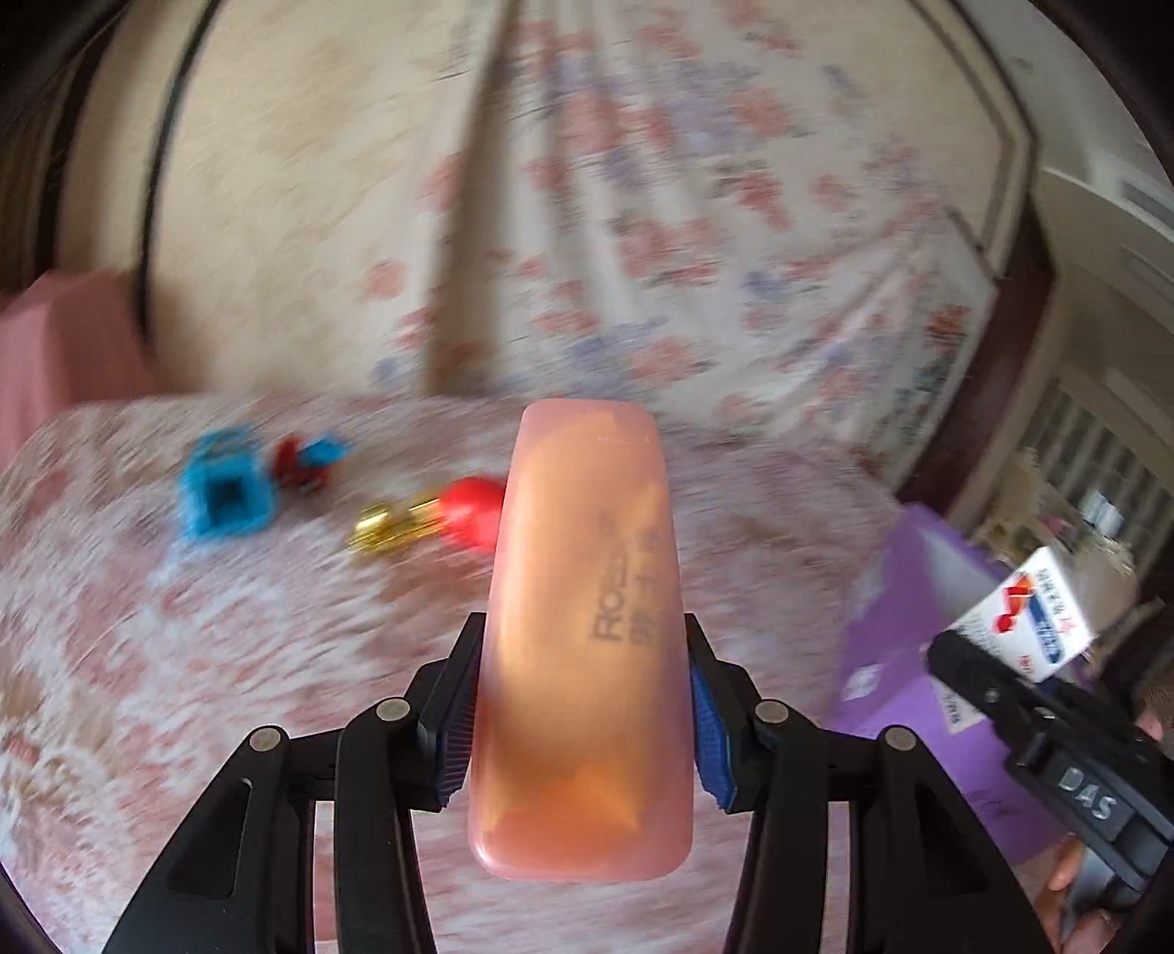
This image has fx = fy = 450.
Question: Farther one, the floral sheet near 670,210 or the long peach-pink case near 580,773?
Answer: floral sheet

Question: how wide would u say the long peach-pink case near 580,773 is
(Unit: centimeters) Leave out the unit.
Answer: 4.7

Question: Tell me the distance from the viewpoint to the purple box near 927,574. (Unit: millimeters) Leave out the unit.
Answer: 269

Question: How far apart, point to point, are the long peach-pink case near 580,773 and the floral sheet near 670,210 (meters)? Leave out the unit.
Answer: 0.765

